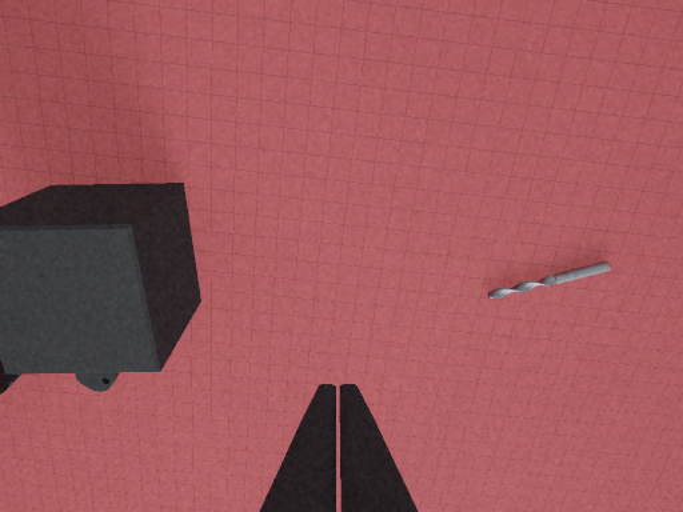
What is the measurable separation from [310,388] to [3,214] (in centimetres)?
16.3

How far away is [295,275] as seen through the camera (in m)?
0.23

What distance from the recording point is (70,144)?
0.681 feet

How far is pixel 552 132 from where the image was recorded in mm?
206

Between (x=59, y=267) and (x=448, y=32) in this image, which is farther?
(x=448, y=32)

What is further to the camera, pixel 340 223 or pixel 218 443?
pixel 218 443

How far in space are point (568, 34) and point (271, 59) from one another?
122 mm

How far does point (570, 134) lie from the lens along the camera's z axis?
20.6 cm

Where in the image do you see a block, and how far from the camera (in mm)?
[95,278], 166 mm

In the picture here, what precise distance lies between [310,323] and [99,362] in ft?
0.33

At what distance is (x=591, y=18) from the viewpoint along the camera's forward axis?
0.19 meters

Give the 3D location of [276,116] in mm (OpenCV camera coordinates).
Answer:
(-28, -60, 203)

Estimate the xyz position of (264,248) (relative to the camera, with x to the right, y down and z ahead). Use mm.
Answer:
(-37, -4, 227)

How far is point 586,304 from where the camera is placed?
239mm

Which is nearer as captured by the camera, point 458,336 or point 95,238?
point 95,238

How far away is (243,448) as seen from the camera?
0.28 m

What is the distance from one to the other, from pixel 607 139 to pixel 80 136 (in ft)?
0.76

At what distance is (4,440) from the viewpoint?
27.3 cm
